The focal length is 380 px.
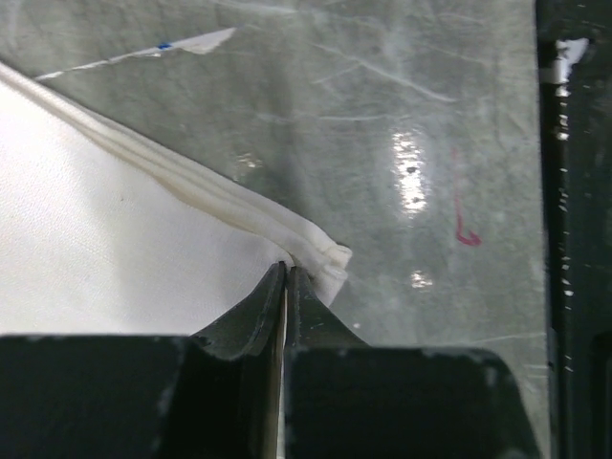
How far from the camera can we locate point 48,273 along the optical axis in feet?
0.525

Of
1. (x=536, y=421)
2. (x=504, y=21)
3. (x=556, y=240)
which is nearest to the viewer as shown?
(x=504, y=21)

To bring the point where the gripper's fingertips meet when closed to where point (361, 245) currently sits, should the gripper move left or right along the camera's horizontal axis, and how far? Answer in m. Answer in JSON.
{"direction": "right", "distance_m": 0.029}

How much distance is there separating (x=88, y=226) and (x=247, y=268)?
0.068m

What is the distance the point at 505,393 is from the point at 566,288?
15.5cm

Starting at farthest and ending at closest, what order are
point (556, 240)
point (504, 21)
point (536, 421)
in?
point (536, 421), point (556, 240), point (504, 21)

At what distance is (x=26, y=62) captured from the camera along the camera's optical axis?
0.447 feet

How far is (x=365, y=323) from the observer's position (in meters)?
0.163

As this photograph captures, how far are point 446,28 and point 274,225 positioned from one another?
94mm

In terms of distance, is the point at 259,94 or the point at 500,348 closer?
the point at 259,94

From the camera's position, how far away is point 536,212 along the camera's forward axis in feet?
0.484

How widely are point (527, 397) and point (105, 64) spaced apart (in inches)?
8.94

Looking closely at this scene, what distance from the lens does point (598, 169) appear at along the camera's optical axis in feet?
0.461

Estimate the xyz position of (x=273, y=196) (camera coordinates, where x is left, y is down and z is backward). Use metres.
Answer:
(0.012, -0.014, -0.148)

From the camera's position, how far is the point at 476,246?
0.499 feet

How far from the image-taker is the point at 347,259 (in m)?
0.155

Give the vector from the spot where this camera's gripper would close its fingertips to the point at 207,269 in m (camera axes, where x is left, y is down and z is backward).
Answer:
(0.035, -0.002, -0.008)

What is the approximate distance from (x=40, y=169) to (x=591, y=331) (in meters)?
0.237

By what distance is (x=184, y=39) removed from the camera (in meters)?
0.133

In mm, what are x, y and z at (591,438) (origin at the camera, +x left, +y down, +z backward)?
(-135, 97, -175)

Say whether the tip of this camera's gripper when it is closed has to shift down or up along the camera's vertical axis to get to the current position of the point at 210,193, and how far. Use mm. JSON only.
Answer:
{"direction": "up", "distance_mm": 33}

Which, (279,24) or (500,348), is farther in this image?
(500,348)

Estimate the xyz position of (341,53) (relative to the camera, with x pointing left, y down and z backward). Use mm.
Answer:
(-13, -64, -133)

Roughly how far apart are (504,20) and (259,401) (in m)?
0.144

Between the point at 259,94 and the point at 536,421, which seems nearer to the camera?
the point at 259,94

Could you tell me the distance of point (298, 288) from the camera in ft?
0.387

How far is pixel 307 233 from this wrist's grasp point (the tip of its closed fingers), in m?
0.018
